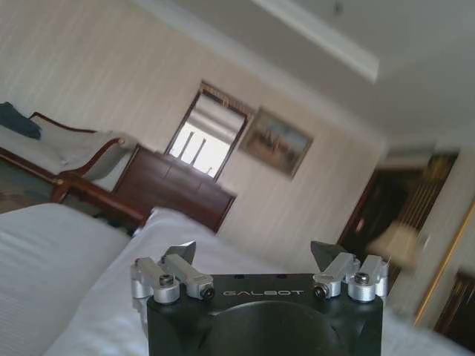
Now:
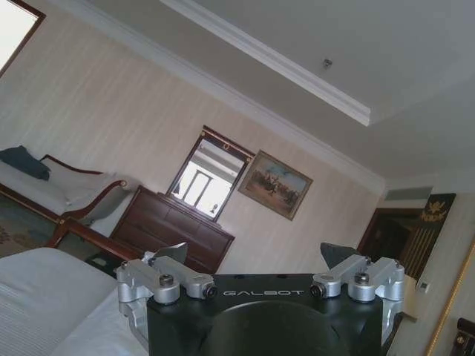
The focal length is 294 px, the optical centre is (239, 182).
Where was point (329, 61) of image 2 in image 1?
[340, 7]
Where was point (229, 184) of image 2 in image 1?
[227, 142]
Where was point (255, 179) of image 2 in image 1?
[256, 138]
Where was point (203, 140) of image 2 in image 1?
[201, 96]
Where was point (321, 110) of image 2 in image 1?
[327, 64]
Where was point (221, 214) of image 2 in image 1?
[221, 173]
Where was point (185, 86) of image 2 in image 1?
[180, 37]
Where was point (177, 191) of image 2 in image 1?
[173, 150]
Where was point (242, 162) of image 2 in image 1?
[241, 120]
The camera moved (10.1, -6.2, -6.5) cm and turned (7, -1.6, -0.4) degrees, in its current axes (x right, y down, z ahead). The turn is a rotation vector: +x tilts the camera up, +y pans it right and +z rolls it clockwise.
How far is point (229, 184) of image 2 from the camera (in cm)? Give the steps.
Same point in image 1: (227, 142)
Lens distortion: small
Without the rotation = (227, 142) rotated by (-7, 1.6, 0.4) degrees = (235, 178)
Shift in x = 235 - 229 = 6 px, too small to triangulate
Estimated depth ≈ 364.2 cm
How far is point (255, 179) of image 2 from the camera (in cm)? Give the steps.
Same point in image 1: (256, 138)
Lens distortion: small
Without the rotation = (256, 138) rotated by (-7, 1.6, 0.4) degrees = (264, 174)
Shift in x = 264 - 255 = 9 px, too small to triangulate
Estimated depth ≈ 371.9 cm
